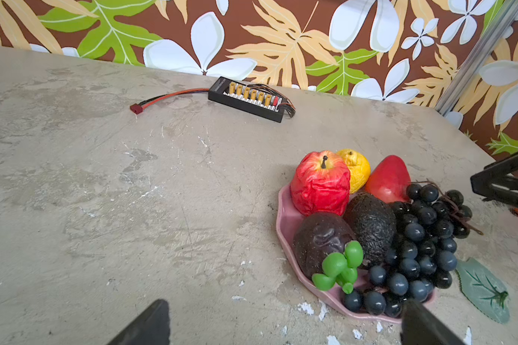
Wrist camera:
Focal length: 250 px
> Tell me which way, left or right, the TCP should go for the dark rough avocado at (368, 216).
right
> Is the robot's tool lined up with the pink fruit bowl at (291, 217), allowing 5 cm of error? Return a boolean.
false
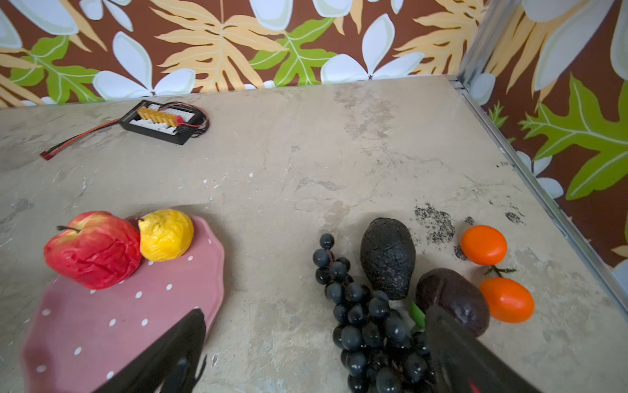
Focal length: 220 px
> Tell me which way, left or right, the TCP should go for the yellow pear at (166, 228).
left
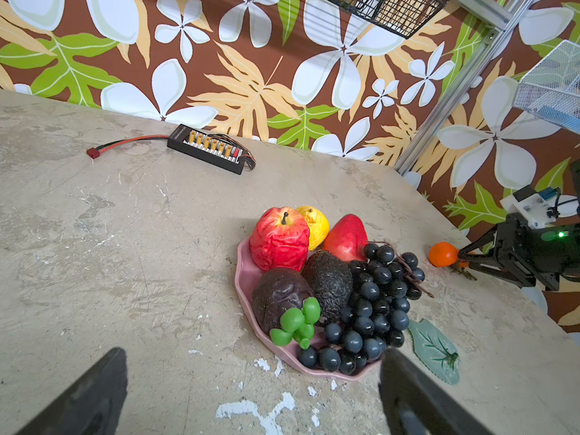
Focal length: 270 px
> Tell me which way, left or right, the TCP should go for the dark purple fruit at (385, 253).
right
